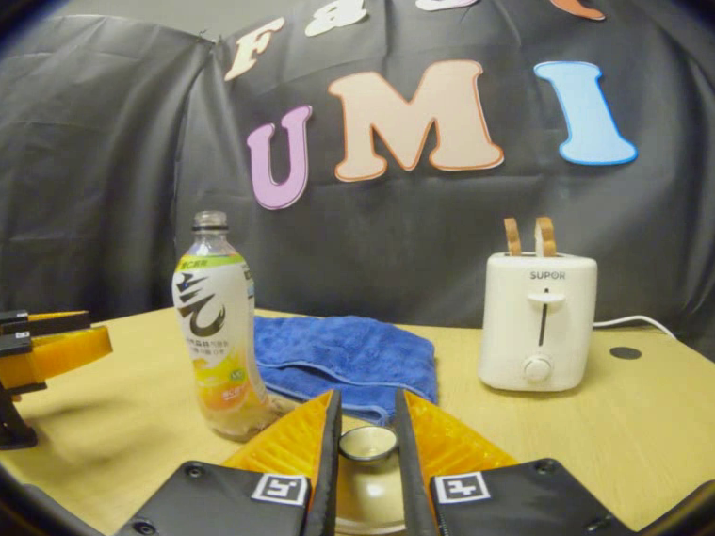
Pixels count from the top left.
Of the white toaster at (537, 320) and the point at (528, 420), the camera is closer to the point at (528, 420).
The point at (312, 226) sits eight hundred millimetres from the camera.
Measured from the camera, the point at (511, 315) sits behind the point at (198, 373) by eighty-eight millimetres.
